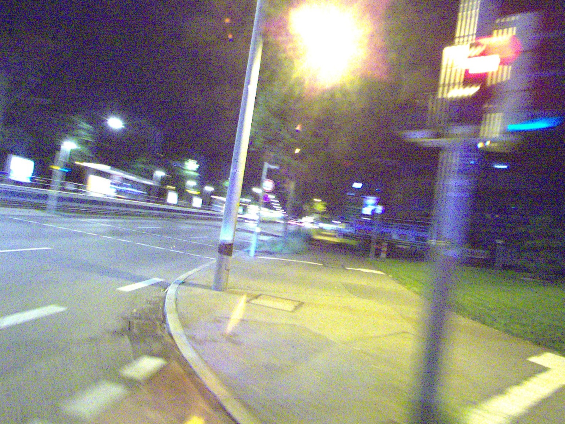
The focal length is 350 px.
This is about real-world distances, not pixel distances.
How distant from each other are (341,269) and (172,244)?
7028mm

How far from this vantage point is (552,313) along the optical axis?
7.55 meters

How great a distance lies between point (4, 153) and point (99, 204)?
2297cm

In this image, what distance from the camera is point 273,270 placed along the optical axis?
10500 millimetres

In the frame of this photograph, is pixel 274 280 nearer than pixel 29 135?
Yes

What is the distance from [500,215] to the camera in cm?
4747

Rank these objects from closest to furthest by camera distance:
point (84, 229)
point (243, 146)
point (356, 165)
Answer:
point (243, 146) → point (84, 229) → point (356, 165)

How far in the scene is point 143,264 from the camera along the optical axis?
8967mm

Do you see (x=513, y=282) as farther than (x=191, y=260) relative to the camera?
Yes

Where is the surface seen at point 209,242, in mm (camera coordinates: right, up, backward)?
(-3836, -1535, -18131)

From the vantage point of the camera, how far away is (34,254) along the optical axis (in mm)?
7818

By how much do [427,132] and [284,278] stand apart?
275 inches

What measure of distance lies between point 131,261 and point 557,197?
208ft

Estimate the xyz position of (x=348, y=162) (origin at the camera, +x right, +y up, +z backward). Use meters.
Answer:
(3.87, 2.81, -20.99)

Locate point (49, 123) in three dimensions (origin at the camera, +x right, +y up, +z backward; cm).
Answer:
(-2666, 971, -3892)

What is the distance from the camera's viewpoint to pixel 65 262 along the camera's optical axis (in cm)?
755

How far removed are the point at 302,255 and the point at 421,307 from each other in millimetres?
9332

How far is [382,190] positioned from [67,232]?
59.9m

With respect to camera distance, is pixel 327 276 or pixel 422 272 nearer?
pixel 327 276

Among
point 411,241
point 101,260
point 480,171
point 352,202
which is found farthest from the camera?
point 352,202

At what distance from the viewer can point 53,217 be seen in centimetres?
1641

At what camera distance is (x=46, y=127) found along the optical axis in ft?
128

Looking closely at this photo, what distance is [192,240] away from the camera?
17.7 metres
